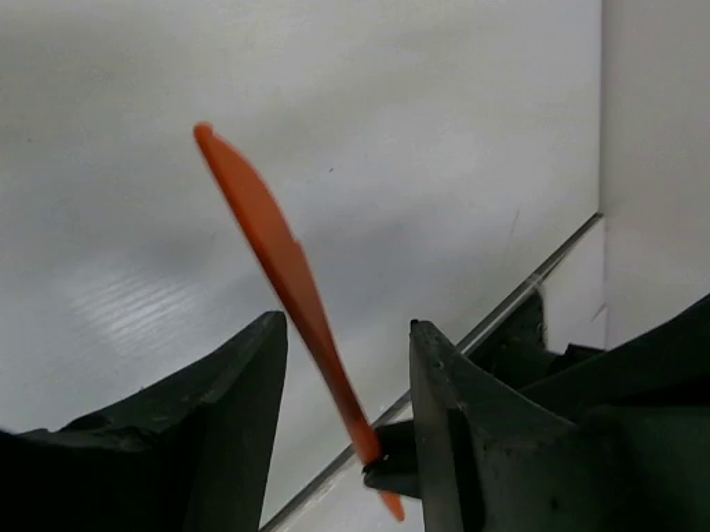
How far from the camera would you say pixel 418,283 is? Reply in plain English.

It's roughly 42.2 centimetres from the lens.

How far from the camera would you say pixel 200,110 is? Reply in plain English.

It's roughly 26.2 centimetres from the lens.

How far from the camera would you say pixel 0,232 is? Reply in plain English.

It's roughly 20.9 centimetres from the lens.

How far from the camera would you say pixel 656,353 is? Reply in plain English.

It's roughly 13.7 centimetres from the lens.

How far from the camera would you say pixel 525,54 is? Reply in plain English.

It's roughly 48.8 centimetres from the lens.

